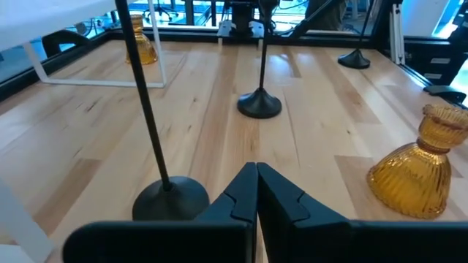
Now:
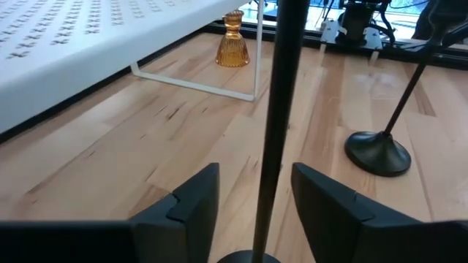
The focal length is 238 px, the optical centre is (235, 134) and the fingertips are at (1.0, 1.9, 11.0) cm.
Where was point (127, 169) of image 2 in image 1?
[53, 153]
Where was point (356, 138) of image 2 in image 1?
[244, 97]
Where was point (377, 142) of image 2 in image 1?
[257, 95]
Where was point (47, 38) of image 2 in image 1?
out of view
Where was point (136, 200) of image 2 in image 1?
[67, 171]
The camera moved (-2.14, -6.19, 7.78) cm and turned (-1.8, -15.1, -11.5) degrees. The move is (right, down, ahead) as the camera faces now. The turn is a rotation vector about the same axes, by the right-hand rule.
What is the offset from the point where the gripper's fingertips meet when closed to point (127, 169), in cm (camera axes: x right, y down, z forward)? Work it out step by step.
Match in image 1: (53, 153)
Lens distortion: small
With the camera's turn undone = (53, 153) rotated by (1.8, 15.1, 11.5) degrees = (138, 118)
Disparity in y = 118 - 169 = -51 px
Pixels from centre = 118 - 134 = -16 px
Depth = (focal length * move down - pixels from centre * move ahead) / disparity = (238 * (-6.19) - (-16) * 7.78) / (-51) = (-1473.22 - (-124.48)) / (-51) = -1348.74 / (-51) = 26.4 cm
Right of the camera = (x - centre x) * depth / focal length = (127 - 235) * 26.4 / 238 = -12.0 cm
Down from the camera = (y - centre y) * depth / focal length = (169 - 134) * 26.4 / 238 = 3.9 cm
From the fingertips = (right, down, depth) - fingertips = (-12.0, 3.9, 26.4) - (1.0, 1.9, 11.0) = (-13.0, 2.0, 15.4) cm
Between the fingers? no
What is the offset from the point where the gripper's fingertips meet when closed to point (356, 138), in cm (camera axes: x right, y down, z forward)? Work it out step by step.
Match in image 1: (244, 97)
Lens distortion: small
With the camera's turn undone = (244, 97) rotated by (1.8, 15.1, 11.5) degrees = (317, 96)
Disparity in y = 96 - 138 = -42 px
Pixels from centre = 96 - 134 = -38 px
Depth = (focal length * move down - pixels from centre * move ahead) / disparity = (238 * (-6.19) - (-38) * 7.78) / (-42) = (-1473.22 - (-295.64)) / (-42) = -1177.58 / (-42) = 28.0 cm
Right of the camera = (x - centre x) * depth / focal length = (356 - 235) * 28.0 / 238 = 14.2 cm
Down from the camera = (y - centre y) * depth / focal length = (138 - 134) * 28.0 / 238 = 0.5 cm
From the fingertips = (right, down, depth) - fingertips = (14.2, 0.5, 28.0) - (1.0, 1.9, 11.0) = (13.2, -1.4, 17.0) cm
Between the fingers? no
